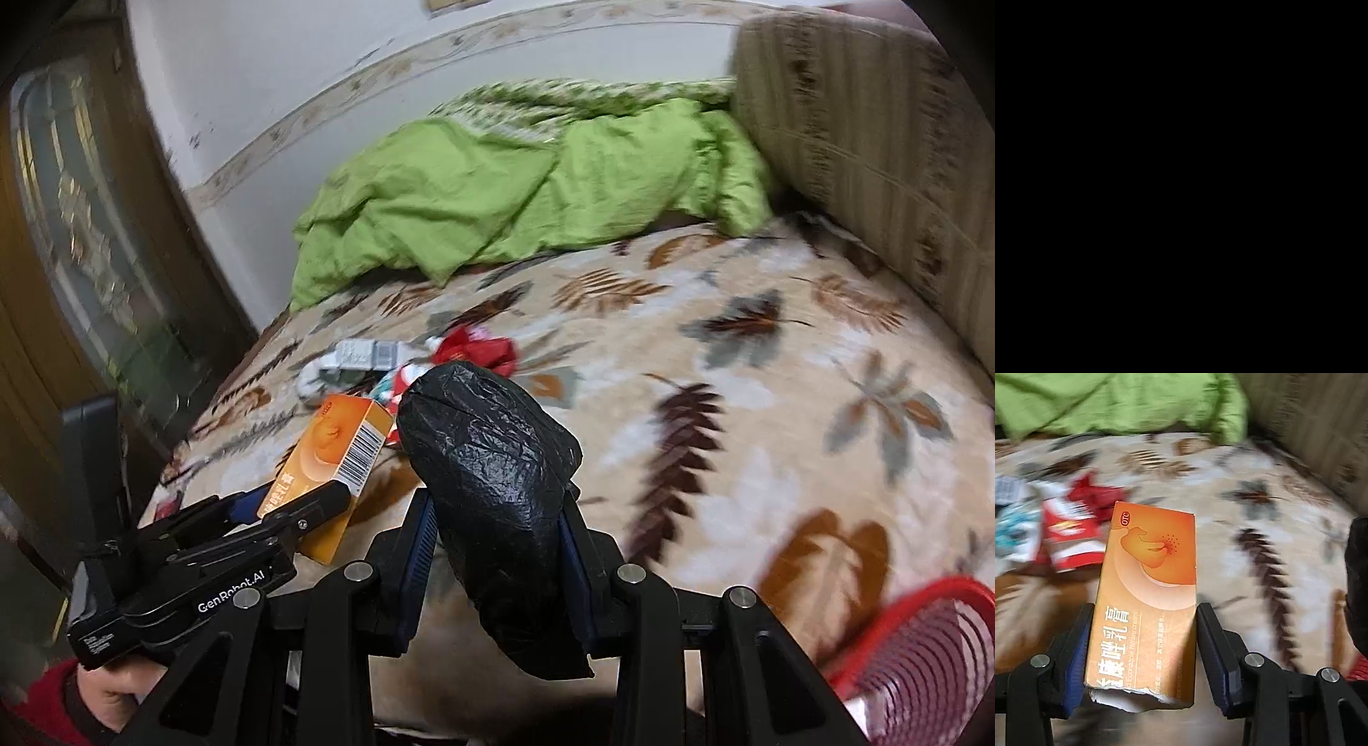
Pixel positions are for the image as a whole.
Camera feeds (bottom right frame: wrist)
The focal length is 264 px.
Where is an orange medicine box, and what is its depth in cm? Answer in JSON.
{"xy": [1147, 595], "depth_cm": 11.2}
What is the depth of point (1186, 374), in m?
0.633
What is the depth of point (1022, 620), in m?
0.203
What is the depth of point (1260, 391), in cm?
64.4
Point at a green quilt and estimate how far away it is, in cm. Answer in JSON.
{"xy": [1063, 381], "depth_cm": 50.8}
